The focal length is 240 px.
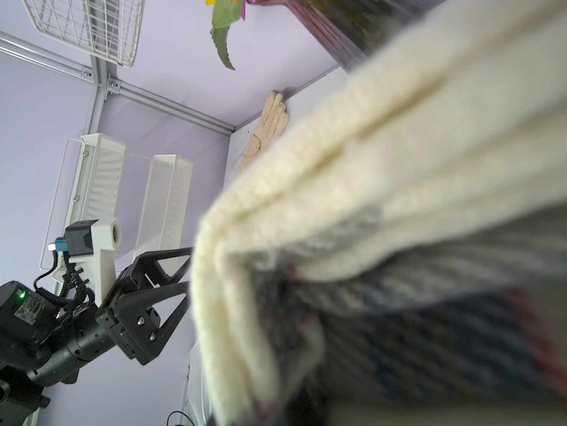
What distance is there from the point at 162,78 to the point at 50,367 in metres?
0.610

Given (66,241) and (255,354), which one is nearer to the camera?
(255,354)

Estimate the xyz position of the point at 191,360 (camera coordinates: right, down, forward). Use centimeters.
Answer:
(-31.2, 46.1, 78.9)

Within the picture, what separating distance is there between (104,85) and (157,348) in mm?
686

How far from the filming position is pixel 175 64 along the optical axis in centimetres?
53.9

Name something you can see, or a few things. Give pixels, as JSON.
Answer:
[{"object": "scarf", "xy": [385, 184]}]

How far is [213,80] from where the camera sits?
58.7 cm

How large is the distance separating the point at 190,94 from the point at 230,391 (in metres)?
0.749

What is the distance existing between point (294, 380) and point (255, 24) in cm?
48.9

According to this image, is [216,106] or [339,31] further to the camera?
[216,106]

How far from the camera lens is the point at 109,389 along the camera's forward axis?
0.660 m

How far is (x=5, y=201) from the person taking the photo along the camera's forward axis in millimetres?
512

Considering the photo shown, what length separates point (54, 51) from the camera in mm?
540

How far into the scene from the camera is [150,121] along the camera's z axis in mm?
703

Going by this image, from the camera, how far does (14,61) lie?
1.691 feet

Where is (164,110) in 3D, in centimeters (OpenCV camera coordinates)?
(-37.8, -30.0, 71.8)

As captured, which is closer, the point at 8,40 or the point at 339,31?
the point at 339,31

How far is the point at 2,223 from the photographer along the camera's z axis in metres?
0.510
